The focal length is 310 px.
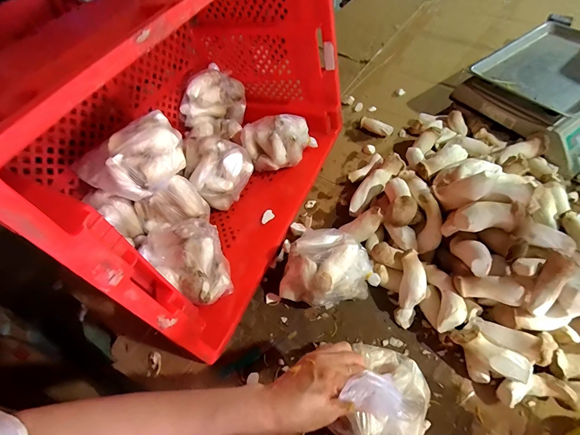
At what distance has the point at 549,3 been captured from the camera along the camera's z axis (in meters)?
1.080

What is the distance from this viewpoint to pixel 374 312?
542 mm

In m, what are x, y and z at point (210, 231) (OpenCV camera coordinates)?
(-0.138, 0.025, 0.547)

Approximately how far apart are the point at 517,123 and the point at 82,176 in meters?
0.854

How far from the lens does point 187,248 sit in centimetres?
48.5

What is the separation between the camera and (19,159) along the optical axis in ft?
1.476

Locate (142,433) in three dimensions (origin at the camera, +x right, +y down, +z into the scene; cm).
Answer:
(-13.8, 20.3, 29.5)

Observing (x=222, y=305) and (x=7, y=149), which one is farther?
(x=222, y=305)

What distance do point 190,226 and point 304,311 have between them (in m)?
0.240

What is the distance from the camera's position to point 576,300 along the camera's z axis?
443 mm

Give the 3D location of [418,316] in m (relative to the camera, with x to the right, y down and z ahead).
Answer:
(0.214, 0.165, 0.525)

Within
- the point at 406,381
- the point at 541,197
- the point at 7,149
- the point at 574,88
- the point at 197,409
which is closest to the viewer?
the point at 7,149

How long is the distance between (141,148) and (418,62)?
2.711ft

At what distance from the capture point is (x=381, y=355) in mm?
436

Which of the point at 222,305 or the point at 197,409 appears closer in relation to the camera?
the point at 197,409

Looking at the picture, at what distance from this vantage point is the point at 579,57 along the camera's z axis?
719 mm

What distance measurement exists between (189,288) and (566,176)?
0.766 meters

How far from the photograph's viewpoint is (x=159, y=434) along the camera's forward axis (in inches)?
11.79

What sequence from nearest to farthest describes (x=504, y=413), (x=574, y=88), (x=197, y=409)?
(x=197, y=409) < (x=504, y=413) < (x=574, y=88)

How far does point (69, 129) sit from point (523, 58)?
954 millimetres

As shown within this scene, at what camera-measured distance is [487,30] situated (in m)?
1.016

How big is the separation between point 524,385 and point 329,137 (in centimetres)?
58.2

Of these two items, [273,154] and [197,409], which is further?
[273,154]
